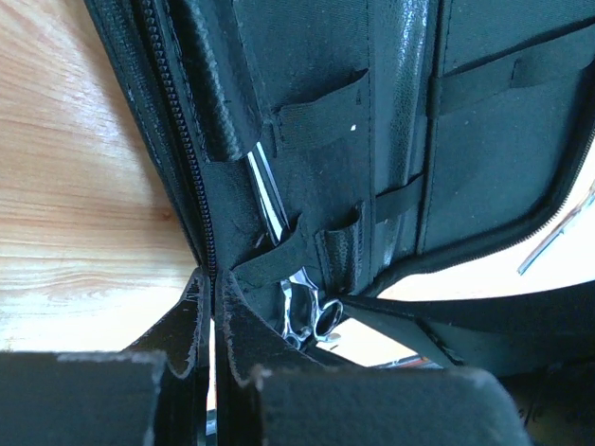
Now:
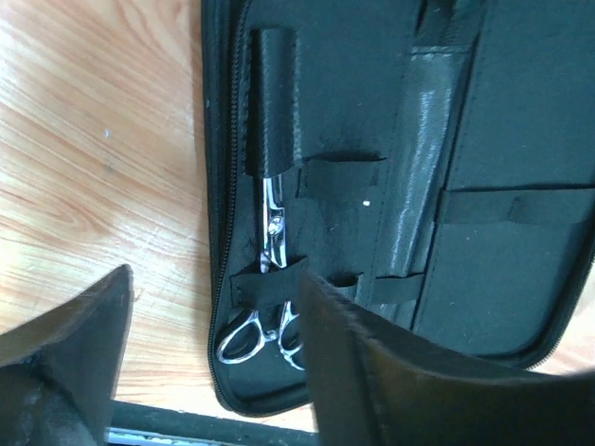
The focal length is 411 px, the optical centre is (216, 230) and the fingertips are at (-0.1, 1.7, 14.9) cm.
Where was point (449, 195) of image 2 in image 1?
[442, 82]
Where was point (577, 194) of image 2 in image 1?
[586, 33]
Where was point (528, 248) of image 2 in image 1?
[532, 110]
